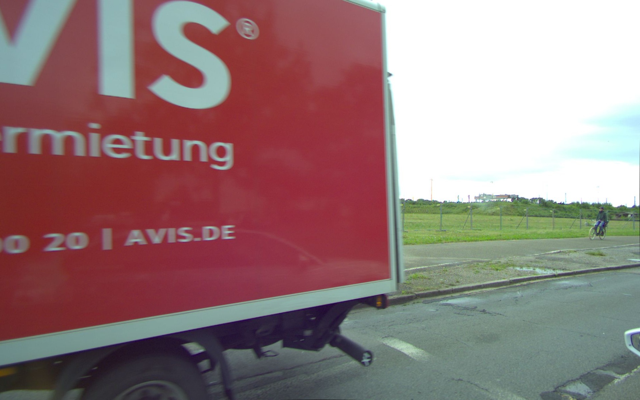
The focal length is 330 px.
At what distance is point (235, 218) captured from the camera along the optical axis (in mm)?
1963

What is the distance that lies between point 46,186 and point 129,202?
0.35 metres

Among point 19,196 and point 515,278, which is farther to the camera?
point 515,278

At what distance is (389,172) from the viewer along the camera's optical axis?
2.56 meters

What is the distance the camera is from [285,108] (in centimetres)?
215

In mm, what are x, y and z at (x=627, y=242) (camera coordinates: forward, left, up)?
(17337, -16114, -2048)

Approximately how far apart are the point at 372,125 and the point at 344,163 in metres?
0.41

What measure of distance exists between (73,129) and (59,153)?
13cm

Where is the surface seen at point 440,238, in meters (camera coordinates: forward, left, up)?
(2.81, -1.01, -0.30)

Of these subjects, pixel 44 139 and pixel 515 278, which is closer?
pixel 44 139

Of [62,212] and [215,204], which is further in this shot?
[215,204]

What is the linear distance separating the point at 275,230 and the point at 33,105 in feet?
4.38

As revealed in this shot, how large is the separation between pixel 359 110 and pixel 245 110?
0.88 m

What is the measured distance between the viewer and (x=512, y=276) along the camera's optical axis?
785cm

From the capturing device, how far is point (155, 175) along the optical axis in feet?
5.85

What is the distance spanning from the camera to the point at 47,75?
1.56m

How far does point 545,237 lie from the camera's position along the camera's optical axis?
17818mm

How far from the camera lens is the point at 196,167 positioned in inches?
74.6

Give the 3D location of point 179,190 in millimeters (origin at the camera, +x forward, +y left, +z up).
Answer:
(1830, 799, 66)

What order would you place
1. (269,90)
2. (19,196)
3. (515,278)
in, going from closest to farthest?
(19,196), (269,90), (515,278)

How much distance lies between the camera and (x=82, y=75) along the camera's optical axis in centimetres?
163

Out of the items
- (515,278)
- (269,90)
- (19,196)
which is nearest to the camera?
(19,196)

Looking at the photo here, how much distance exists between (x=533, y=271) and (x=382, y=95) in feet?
26.5
